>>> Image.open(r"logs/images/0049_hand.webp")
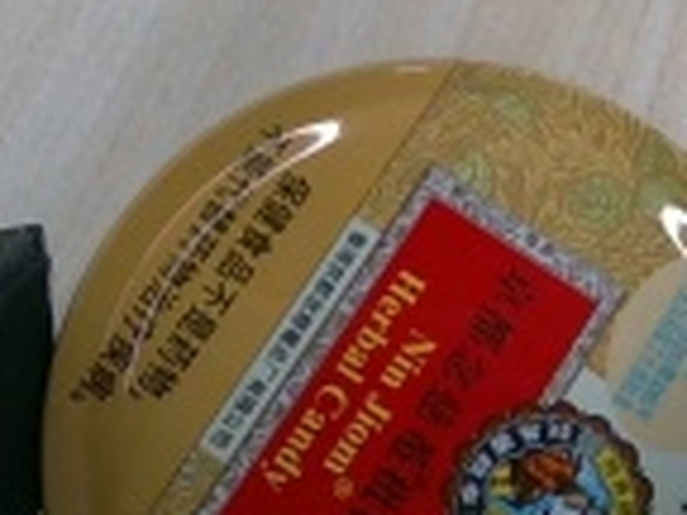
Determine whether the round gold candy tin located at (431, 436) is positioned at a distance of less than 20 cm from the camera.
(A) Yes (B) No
A
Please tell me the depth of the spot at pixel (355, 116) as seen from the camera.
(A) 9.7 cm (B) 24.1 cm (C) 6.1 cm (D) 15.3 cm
A
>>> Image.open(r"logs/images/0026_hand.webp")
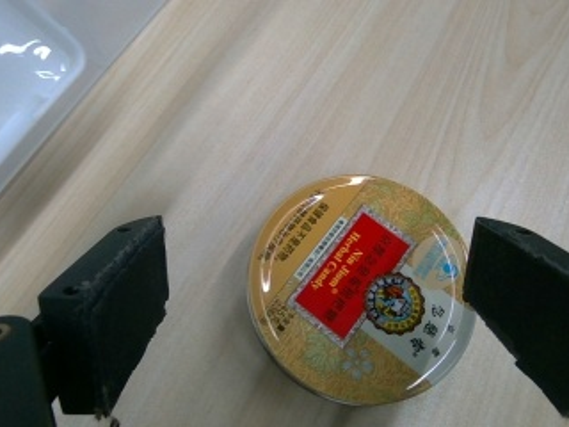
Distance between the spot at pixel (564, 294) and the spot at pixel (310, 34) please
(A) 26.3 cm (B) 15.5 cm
B
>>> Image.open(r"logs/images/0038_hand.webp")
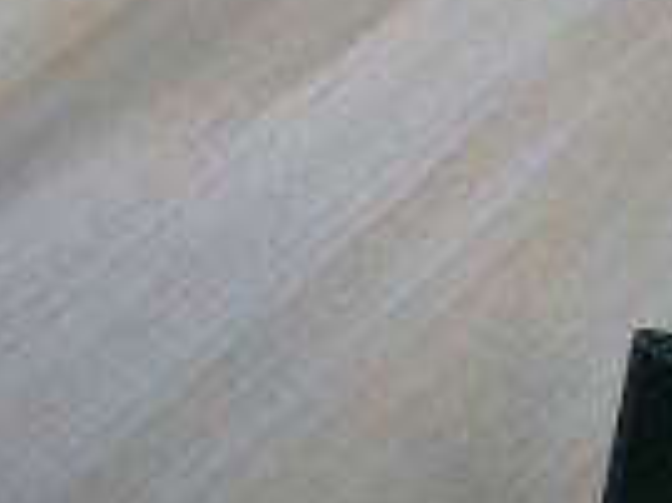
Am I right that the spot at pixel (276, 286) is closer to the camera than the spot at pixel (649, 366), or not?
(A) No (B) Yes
A
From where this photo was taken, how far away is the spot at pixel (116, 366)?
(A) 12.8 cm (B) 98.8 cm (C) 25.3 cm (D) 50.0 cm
A
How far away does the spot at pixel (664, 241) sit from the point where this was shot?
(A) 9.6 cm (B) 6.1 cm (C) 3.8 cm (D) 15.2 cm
D
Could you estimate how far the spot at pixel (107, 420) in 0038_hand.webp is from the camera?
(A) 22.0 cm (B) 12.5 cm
B
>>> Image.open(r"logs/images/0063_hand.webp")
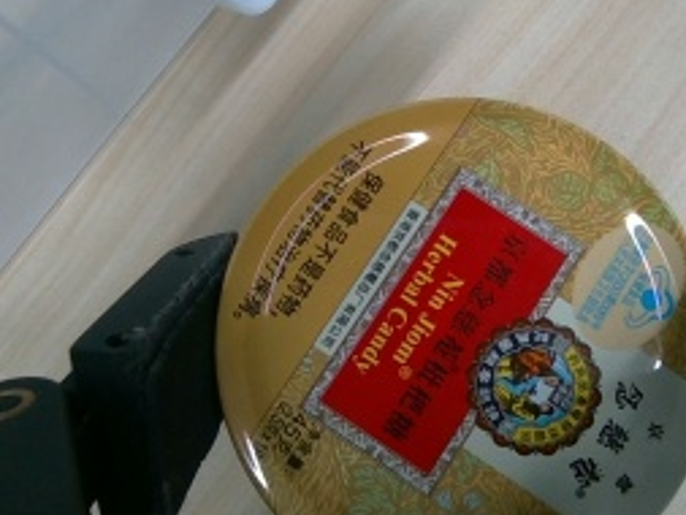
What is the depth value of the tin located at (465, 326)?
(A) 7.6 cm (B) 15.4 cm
A
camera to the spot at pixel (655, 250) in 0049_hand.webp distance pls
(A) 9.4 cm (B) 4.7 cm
A
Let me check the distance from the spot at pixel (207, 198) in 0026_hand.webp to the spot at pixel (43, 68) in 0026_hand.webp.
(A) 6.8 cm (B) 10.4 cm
A
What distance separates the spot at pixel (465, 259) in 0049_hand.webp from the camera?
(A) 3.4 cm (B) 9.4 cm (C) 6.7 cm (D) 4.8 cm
B
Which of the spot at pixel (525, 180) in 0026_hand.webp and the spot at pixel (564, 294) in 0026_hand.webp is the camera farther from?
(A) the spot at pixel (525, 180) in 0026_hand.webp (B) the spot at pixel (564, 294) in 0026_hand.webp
A
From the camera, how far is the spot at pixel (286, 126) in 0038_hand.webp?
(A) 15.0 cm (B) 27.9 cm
A
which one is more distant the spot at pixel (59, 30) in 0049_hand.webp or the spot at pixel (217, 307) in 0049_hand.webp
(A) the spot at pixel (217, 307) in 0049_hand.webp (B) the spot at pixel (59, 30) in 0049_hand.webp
B
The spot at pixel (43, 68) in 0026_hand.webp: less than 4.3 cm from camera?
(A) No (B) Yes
A
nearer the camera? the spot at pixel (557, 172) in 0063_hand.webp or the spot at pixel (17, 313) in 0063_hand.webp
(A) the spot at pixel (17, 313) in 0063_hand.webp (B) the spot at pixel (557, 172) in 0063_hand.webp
B
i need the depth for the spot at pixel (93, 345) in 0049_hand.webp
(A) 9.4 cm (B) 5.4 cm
A
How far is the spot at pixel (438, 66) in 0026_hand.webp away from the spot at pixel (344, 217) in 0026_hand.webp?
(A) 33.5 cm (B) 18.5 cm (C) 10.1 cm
C
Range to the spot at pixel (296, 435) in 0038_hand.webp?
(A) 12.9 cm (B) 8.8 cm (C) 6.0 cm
A
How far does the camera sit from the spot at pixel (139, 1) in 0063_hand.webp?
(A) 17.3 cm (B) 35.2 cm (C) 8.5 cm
A
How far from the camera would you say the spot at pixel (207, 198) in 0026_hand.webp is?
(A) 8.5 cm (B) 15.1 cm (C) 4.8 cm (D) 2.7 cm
B
